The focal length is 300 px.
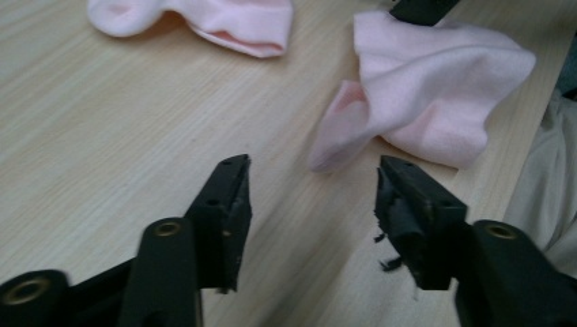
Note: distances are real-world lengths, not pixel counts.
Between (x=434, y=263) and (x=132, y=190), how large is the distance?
114mm

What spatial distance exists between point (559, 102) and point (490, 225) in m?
0.236

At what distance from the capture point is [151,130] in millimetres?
136

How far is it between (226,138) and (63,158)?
0.230 feet

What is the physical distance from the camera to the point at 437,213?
2.75 inches

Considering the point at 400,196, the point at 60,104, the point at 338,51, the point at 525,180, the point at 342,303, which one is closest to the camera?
the point at 400,196

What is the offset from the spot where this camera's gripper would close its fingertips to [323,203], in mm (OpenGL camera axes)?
(5, -10, -14)

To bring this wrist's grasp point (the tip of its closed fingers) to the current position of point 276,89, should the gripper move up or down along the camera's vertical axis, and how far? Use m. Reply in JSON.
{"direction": "up", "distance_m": 0.046}

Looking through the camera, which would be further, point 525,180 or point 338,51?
point 525,180

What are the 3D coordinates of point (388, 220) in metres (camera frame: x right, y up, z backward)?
(0.029, -0.017, -0.087)

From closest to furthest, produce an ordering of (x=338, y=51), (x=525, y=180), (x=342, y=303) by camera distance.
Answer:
(x=342, y=303), (x=338, y=51), (x=525, y=180)

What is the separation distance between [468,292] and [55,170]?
153 mm

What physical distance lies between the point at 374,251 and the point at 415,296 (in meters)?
0.022

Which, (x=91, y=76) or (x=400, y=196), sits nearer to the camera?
(x=400, y=196)

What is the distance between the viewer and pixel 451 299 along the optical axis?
113 mm

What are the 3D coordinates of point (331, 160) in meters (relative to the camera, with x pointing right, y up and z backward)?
(0.019, 0.002, -0.134)

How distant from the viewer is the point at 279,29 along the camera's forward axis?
0.156 metres

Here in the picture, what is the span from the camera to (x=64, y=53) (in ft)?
0.495

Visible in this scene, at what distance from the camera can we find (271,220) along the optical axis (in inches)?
4.81

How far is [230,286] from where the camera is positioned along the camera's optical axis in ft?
0.242

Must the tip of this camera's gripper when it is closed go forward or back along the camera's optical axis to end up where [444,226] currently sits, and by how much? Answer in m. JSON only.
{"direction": "back", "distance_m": 0.043}

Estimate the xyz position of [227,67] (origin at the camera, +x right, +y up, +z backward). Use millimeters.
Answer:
(-32, 51, -155)

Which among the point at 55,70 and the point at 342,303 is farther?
the point at 55,70

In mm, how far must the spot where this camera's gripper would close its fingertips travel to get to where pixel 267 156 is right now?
31

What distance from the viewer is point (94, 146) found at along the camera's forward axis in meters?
0.130

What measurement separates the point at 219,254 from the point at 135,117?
9.7 centimetres

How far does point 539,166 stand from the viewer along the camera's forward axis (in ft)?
0.681
